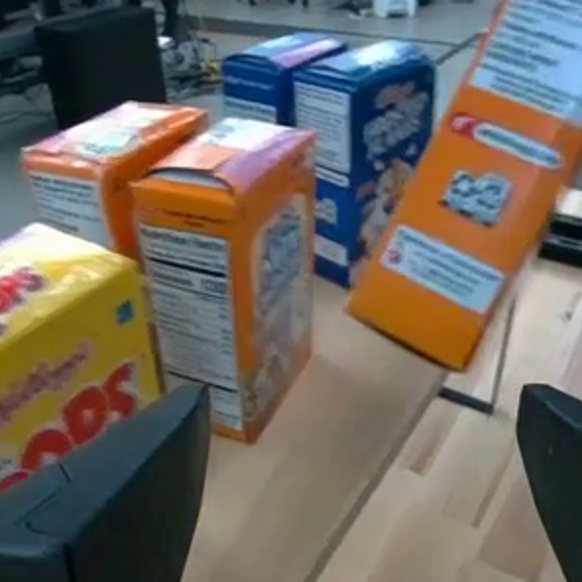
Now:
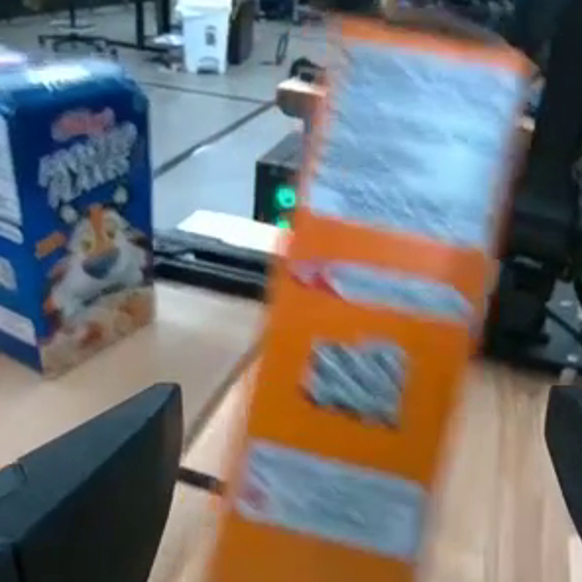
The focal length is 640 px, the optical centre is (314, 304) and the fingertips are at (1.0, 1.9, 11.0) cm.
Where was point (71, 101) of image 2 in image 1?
[391, 78]
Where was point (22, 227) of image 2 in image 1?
[350, 176]
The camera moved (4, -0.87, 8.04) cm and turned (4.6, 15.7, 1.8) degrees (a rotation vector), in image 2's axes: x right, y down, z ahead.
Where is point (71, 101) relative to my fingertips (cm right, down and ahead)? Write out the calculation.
Same point in image 1: (391, 78)
Lens distortion: small
With the camera's turn undone = (391, 78) rotated by (-4.6, -15.7, -1.8) degrees = (208, 134)
Parallax in x = 208 - 71 = 137 px
Pixels from centre = 208 - 314 = -106 px
Depth = (focal length * move right - pixels from centre * move ahead) / parallax = (640 * 4 - (-106) * 8.04) / 137 = (2560 - (-852.24)) / 137 = 3412.24 / 137 = 24.9 cm
Right of the camera = (x - centre x) * depth / focal length = (71 - 314) * 24.9 / 640 = -9.5 cm
Down from the camera = (y - centre y) * depth / focal length = (101 - 304) * 24.9 / 640 = -7.9 cm
From the fingertips = (right, down, depth) - fingertips = (-9.5, -7.9, 24.9) - (1.0, 1.9, 11.0) = (-10.5, -9.8, 13.9) cm
Between the fingers? no
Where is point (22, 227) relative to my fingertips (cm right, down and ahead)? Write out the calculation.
Same point in image 1: (350, 176)
Lens distortion: small
With the camera's turn undone = (350, 176) rotated by (-4.6, -15.7, -1.8) degrees = (170, 228)
Parallax in x = 170 - 22 = 148 px
Pixels from centre = 170 - 314 = -144 px
Depth = (focal length * move right - pixels from centre * move ahead) / parallax = (640 * 4 - (-144) * 8.04) / 148 = (2560 - (-1157.76)) / 148 = 3717.76 / 148 = 25.1 cm
Right of the camera = (x - centre x) * depth / focal length = (22 - 314) * 25.1 / 640 = -11.5 cm
Down from the camera = (y - centre y) * depth / focal length = (227 - 304) * 25.1 / 640 = -3.0 cm
From the fingertips = (right, down, depth) - fingertips = (-11.5, -3.0, 25.1) - (1.0, 1.9, 11.0) = (-12.5, -4.9, 14.1) cm
Between the fingers? no
